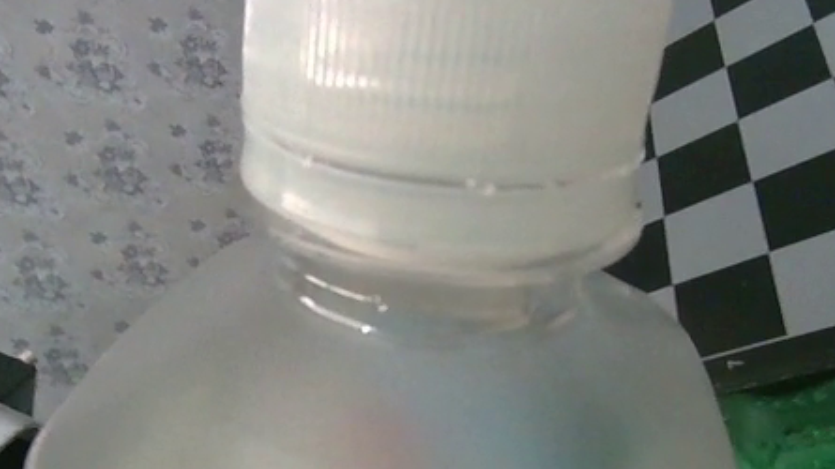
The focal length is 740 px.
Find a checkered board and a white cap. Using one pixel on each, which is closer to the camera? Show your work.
Checkered board: at (800, 181), depth ≈ 29.8 cm
White cap: at (449, 89), depth ≈ 6.4 cm
Comparison: 6.4 < 29.8
Answer: white cap
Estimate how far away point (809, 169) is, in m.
0.297
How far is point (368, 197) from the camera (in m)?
0.069
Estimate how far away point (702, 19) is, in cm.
38.8
